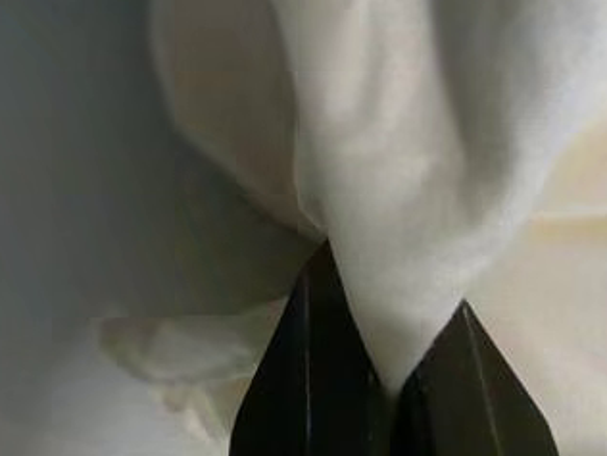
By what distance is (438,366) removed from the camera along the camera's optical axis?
2.90 inches

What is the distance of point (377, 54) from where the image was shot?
6.9 centimetres

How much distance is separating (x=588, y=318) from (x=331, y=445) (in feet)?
0.193

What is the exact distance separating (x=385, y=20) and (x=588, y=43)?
0.68 inches

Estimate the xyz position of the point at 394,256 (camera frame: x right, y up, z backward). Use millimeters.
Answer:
(8, -3, -72)

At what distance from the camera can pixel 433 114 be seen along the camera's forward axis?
2.72 inches

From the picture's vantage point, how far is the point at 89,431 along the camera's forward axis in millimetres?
192

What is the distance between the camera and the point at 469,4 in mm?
66

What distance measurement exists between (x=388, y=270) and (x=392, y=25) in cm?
2.2

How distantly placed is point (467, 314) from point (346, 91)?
2.4 centimetres

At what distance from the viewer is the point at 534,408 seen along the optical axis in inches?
2.91

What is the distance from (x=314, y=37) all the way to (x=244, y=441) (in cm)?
3.7

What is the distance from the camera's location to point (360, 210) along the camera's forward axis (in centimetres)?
7.2

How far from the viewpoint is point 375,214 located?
0.235 feet

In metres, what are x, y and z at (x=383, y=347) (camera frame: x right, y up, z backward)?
(0.007, -0.011, -0.074)

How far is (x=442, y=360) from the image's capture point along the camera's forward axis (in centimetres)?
7.4

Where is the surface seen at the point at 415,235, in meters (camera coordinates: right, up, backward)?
(0.010, -0.001, -0.071)

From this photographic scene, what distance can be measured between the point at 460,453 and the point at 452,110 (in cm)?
3.0
